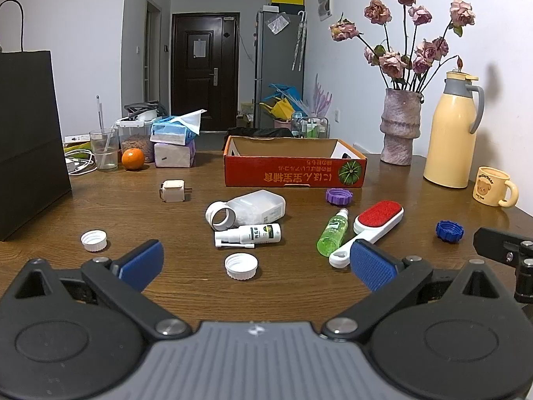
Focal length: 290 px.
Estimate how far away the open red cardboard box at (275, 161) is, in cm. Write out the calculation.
Actual size ≈ 32.8 cm
Endpoints: (223, 160), (366, 165)
Size in the image = √((366 - 223)² + (165 - 160)²) = 143 px
Distance = focal length × actual size / size in the image = 290 × 32.8 / 143 = 66.5 cm
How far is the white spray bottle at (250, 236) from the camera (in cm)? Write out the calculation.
Actual size ≈ 10.0 cm
Endpoints: (213, 239), (281, 234)
Size in the image = √((281 - 213)² + (239 - 234)²) = 68 px
Distance = focal length × actual size / size in the image = 290 × 10.0 / 68 = 42.6 cm
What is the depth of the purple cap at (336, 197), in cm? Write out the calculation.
Actual size ≈ 5.5 cm
Endpoints: (325, 197), (352, 197)
Size in the image = 352 - 325 = 27 px
Distance = focal length × actual size / size in the image = 290 × 5.5 / 27 = 59.1 cm
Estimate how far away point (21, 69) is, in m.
0.400
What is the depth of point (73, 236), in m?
0.410
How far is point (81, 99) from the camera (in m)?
2.658
